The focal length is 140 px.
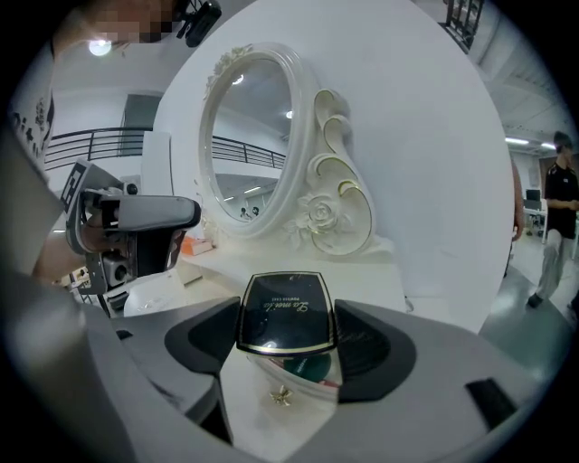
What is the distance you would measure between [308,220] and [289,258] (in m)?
0.100

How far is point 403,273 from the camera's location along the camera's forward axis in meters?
0.204

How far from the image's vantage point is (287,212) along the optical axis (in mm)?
274

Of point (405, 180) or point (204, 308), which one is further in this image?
point (405, 180)

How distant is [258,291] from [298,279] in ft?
0.111

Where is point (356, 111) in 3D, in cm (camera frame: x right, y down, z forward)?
(12.1, -21.5, 18.6)

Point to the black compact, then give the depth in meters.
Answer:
[285, 312], 0.094 meters

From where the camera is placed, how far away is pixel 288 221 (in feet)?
0.928

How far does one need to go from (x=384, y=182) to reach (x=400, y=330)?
0.732ft

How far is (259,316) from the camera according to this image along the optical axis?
0.307ft

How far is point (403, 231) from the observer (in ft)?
0.633

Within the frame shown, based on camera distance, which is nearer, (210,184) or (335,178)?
(335,178)

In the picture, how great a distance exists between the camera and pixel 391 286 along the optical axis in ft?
0.503

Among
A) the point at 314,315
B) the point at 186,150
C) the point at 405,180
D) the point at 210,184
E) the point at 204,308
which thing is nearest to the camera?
the point at 204,308

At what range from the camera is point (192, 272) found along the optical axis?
417 millimetres

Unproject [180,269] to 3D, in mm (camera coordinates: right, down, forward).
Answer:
(-382, 138, 394)

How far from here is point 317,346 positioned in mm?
78

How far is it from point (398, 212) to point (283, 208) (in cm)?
20.9
